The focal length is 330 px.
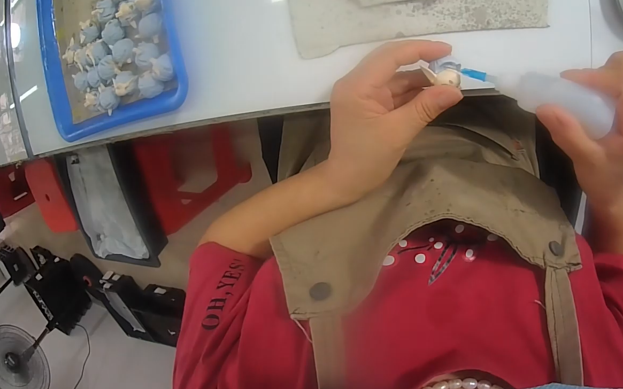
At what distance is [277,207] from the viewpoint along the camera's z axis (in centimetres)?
29.3

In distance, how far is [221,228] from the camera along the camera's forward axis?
334 mm

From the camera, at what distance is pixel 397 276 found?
0.686 feet

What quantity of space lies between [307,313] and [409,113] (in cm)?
14.6

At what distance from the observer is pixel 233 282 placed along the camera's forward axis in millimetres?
269

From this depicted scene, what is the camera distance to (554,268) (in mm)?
181

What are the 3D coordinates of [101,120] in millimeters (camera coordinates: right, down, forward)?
(-251, -76, 322)

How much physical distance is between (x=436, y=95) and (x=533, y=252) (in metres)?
0.13

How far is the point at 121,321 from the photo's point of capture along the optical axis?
1990mm

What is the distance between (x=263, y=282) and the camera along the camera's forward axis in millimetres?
246

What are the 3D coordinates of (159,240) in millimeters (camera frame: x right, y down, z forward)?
(-412, 130, 814)

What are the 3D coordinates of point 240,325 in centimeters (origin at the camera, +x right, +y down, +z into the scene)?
(-5.1, 9.0, 21.1)

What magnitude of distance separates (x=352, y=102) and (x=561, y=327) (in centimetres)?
20.9

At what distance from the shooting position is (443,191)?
0.639ft

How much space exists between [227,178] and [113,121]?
73.3 cm

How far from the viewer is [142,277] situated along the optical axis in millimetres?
1760
